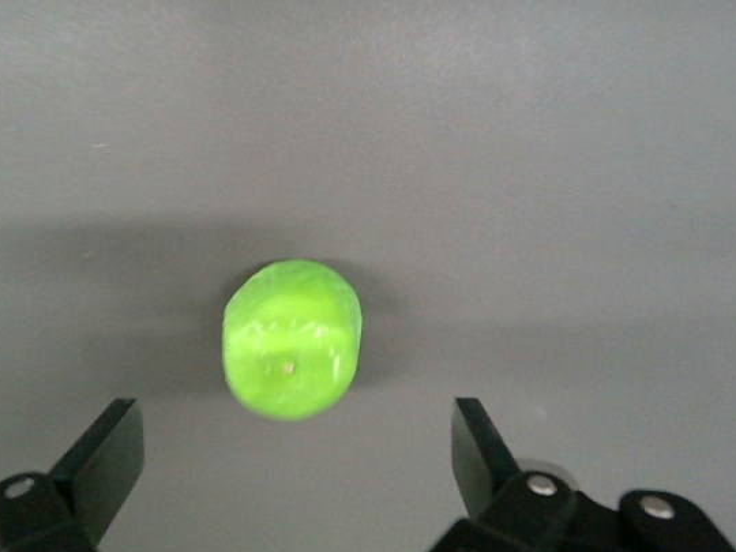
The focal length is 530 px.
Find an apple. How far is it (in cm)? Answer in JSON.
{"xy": [290, 340], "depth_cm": 23.4}
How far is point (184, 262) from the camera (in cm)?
30.3
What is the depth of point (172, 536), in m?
0.342
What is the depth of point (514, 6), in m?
0.276
